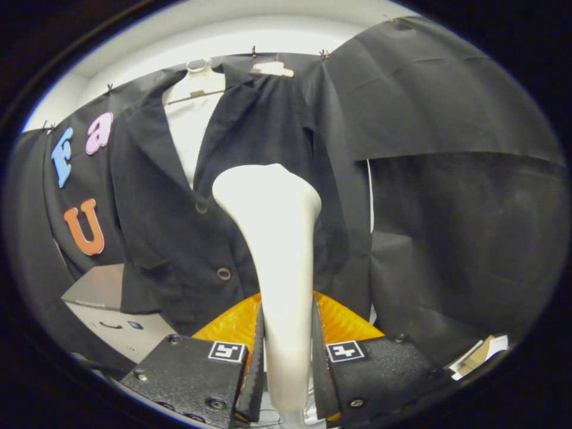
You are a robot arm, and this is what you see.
| the smooth white plastic garment steamer at x=276, y=238 depth estimate | 12.4 cm. |
| the black buttoned jacket at x=166, y=238 depth estimate | 25.5 cm. |
| the white mannequin bust at x=190, y=113 depth estimate | 25.8 cm. |
| the spot at pixel x=371, y=168 depth estimate | 79.9 cm. |
| the spot at pixel x=187, y=187 depth estimate | 24.0 cm. |
